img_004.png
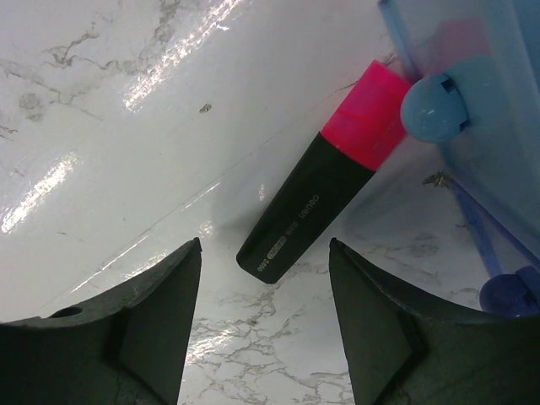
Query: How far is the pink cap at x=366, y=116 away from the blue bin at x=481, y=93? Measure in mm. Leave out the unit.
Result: 45
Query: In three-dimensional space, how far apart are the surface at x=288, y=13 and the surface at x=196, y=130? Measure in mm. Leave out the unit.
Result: 60
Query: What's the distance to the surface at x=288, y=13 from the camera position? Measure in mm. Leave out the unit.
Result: 123
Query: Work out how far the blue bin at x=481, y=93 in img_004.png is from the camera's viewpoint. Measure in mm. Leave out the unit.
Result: 78
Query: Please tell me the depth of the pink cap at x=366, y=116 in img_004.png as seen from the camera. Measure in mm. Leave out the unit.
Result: 120
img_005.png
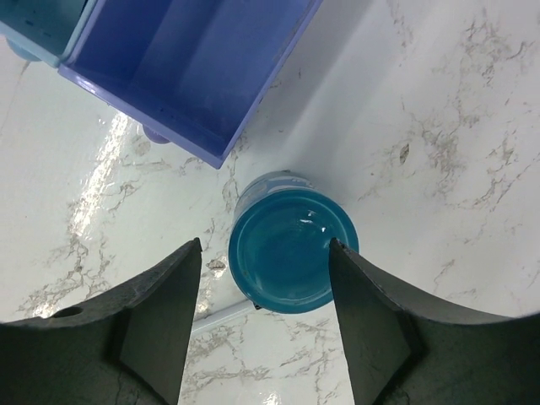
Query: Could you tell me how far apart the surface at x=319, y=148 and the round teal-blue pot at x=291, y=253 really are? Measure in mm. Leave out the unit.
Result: 87
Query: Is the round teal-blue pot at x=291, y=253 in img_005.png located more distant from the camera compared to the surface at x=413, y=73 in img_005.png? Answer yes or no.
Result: No.
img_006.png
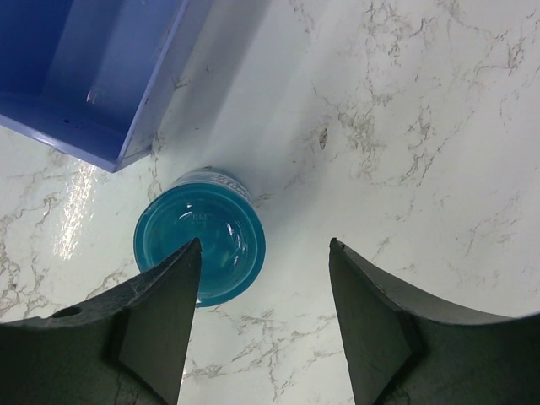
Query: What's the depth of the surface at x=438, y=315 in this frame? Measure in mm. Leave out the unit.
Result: 67
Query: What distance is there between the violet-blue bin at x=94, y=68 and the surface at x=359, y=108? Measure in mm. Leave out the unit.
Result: 171
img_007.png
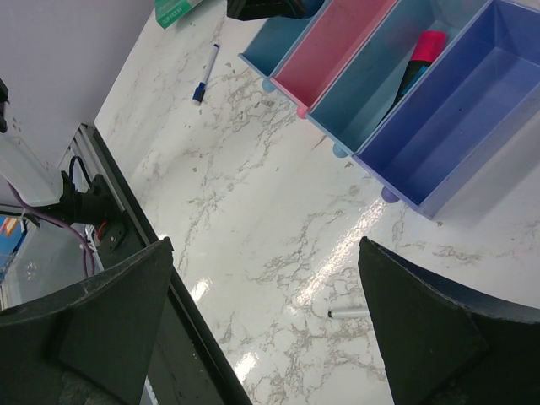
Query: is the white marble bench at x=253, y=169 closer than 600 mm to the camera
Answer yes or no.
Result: Yes.
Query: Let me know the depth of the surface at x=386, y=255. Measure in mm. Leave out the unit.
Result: 119
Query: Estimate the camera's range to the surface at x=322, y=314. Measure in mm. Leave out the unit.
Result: 374
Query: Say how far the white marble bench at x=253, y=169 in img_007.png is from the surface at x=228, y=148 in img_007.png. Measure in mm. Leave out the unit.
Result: 67
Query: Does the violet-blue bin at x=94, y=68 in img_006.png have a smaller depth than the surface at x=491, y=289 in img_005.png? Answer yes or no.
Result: Yes.
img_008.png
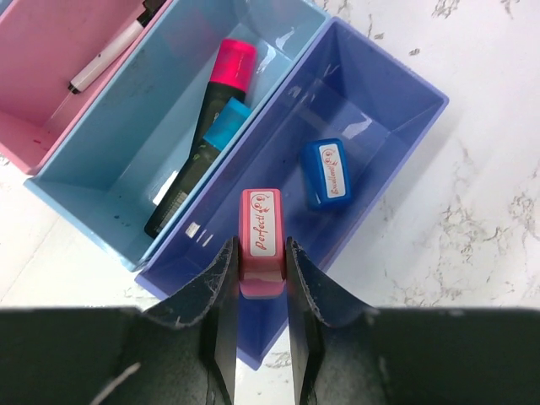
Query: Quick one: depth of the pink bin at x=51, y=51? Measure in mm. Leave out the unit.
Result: 214
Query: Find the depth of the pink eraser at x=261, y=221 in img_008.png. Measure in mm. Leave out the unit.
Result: 135
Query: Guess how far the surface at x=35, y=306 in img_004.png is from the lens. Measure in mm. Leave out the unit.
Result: 207
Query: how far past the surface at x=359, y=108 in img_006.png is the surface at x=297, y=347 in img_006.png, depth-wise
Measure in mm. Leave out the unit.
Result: 38
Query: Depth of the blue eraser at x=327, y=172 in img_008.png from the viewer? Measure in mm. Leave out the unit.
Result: 180
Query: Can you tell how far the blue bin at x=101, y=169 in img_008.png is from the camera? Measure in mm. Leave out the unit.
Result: 214
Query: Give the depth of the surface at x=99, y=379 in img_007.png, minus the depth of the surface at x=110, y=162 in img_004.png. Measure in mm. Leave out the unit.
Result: -73
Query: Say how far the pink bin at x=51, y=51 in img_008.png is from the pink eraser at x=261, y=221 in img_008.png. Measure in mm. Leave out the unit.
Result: 193
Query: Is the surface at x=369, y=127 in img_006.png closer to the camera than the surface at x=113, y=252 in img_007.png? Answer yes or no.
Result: Yes.
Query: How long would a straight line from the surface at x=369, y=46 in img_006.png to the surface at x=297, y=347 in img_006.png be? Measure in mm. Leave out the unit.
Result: 226
